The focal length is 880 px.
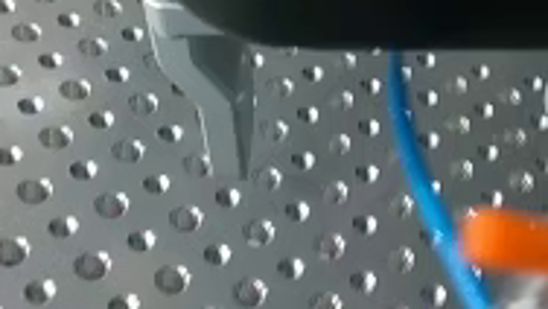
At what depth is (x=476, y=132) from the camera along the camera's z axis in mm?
288

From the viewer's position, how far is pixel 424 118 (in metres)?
0.29

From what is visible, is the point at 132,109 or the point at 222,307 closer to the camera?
the point at 222,307

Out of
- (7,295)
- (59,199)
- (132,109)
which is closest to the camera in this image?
(7,295)

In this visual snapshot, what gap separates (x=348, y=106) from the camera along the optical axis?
0.28 metres

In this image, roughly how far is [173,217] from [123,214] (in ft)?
0.04

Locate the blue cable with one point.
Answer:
(421, 176)

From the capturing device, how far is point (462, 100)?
0.974ft

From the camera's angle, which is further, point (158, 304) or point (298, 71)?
point (298, 71)

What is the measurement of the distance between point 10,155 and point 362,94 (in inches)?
4.36

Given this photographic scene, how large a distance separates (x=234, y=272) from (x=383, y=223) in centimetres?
4.7

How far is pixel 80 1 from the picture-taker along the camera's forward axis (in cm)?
29.5

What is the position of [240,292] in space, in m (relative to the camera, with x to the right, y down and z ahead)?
(-0.009, 0.036, 0.232)

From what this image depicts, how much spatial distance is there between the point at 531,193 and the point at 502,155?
1.6cm

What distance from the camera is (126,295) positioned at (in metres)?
0.23

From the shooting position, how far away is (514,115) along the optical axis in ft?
0.97

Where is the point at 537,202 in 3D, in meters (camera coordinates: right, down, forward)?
(0.082, 0.015, 0.271)

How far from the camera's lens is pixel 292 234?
0.25 m
